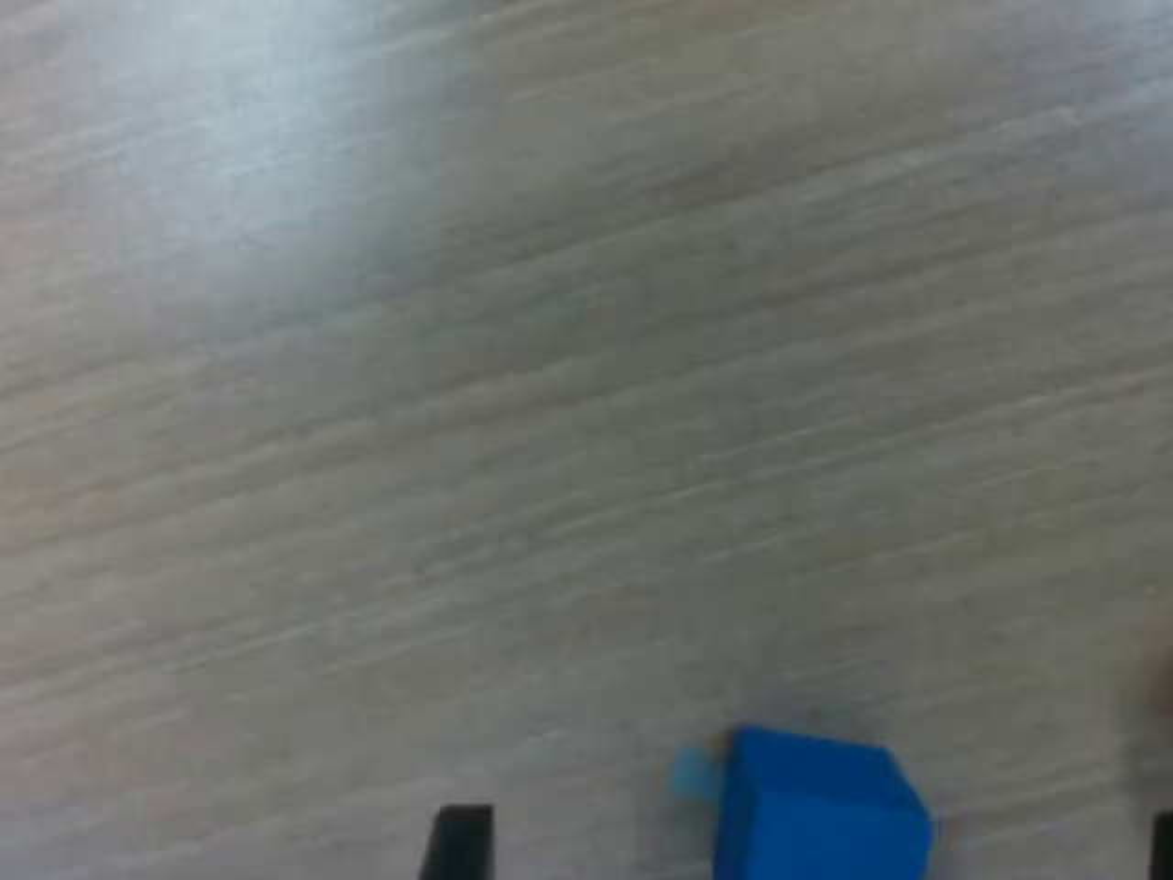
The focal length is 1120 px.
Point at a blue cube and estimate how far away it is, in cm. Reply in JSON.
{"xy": [812, 807], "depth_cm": 15.8}
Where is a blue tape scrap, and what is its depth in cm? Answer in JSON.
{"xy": [699, 774], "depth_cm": 18.5}
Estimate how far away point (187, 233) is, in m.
0.18
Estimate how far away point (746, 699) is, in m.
0.18
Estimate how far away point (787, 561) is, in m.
0.18
